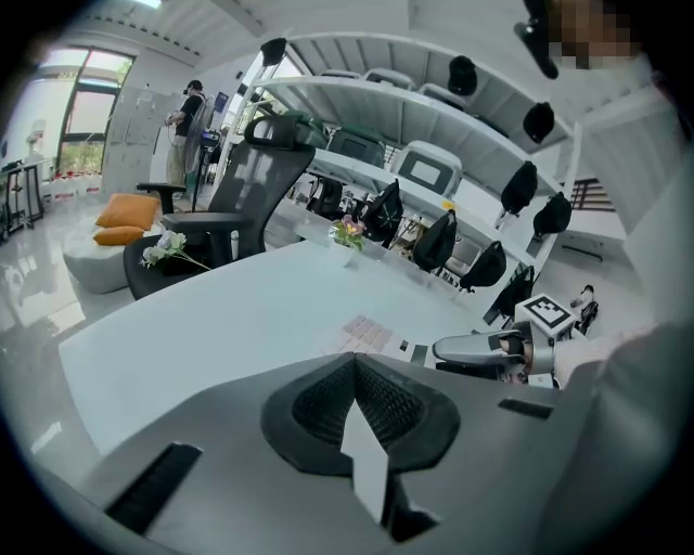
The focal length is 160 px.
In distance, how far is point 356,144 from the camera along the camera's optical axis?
70.7 cm

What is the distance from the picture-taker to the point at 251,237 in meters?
0.601

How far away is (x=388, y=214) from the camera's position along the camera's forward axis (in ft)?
2.023

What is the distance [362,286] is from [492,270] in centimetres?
56.3

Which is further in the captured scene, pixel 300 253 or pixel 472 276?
pixel 472 276

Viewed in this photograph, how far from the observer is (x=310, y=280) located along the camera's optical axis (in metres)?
0.347

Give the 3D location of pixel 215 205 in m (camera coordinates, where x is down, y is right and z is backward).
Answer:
(-0.355, -0.670, -0.646)

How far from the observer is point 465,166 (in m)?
0.850

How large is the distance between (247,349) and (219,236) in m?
0.365

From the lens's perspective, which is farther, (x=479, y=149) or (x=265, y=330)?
(x=479, y=149)

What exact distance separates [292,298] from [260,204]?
1.730 ft

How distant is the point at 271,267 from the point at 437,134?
1.088 m

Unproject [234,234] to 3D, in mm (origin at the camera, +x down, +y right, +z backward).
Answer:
(-175, -484, -599)

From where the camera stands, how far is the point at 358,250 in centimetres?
48.2

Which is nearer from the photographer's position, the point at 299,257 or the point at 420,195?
the point at 299,257

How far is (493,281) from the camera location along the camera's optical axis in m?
0.558

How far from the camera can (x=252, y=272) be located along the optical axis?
28.3 cm
